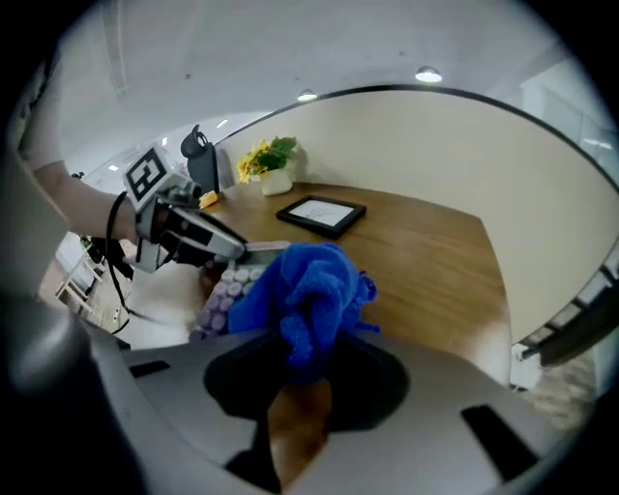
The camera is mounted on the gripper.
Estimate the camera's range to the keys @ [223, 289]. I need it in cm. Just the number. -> 14.4
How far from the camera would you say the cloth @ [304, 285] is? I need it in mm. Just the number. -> 81
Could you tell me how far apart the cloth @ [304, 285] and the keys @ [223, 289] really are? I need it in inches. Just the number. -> 4.5
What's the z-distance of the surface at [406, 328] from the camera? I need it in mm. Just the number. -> 114
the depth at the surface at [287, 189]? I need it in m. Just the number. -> 0.457
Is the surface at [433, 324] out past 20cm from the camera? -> No.
